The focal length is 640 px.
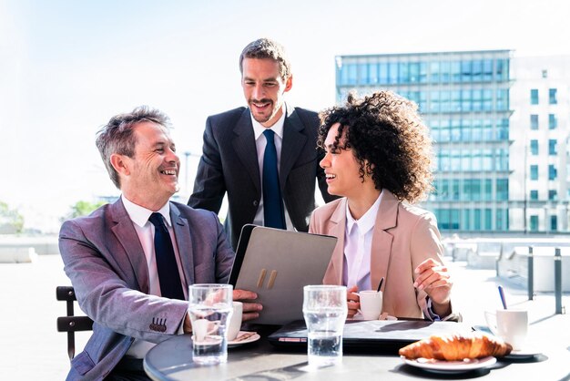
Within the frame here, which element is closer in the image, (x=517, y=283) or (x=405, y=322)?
(x=405, y=322)

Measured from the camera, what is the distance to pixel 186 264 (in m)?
2.22

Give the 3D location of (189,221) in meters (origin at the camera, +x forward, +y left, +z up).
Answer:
(2.37, 0.35, -0.12)

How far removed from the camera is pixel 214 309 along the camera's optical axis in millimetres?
1373

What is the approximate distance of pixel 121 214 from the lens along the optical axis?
85.3 inches

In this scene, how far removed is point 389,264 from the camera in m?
2.25

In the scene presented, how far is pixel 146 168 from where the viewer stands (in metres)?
2.28

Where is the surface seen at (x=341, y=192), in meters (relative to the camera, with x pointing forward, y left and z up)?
(2.36, -0.21, -0.01)

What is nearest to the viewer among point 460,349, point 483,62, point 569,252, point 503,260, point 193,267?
point 460,349

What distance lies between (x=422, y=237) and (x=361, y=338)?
0.83 metres

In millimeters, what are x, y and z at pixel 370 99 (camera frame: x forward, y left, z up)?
(2480, -329, 350)

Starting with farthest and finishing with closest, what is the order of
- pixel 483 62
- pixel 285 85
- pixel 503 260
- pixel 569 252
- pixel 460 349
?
1. pixel 483 62
2. pixel 503 260
3. pixel 569 252
4. pixel 285 85
5. pixel 460 349

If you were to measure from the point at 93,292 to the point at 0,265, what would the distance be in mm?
20244

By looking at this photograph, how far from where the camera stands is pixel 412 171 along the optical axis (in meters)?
2.41

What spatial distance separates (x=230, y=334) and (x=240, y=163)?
1708 mm

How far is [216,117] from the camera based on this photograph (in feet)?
10.9

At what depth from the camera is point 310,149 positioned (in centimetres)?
319

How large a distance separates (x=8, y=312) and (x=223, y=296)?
8361mm

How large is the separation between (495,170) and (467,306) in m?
38.0

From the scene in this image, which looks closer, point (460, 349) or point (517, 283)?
point (460, 349)

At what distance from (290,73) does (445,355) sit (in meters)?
2.09

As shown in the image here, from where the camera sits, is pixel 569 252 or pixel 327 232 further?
pixel 569 252

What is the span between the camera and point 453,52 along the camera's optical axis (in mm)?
45031
